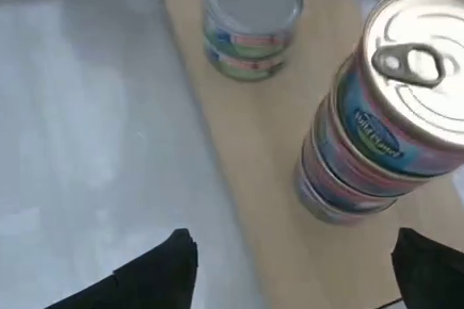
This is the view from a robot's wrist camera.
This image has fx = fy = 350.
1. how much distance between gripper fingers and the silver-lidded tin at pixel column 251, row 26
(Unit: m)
about 0.213 m
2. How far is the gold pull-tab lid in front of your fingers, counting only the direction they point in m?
about 0.059 m
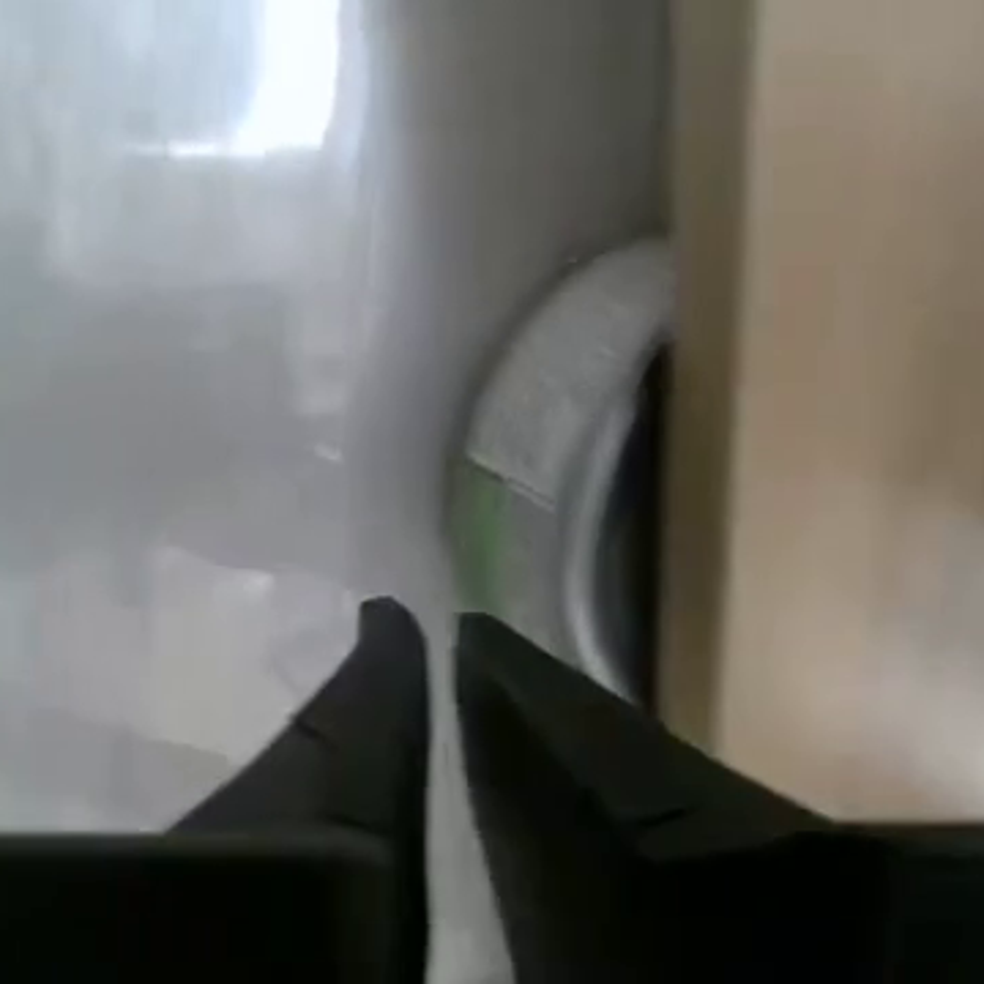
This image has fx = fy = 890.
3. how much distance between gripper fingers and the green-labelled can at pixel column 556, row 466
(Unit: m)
about 0.035 m
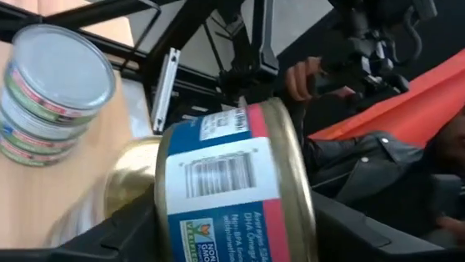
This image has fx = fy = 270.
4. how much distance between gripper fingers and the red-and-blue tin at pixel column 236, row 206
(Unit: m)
about 0.037 m
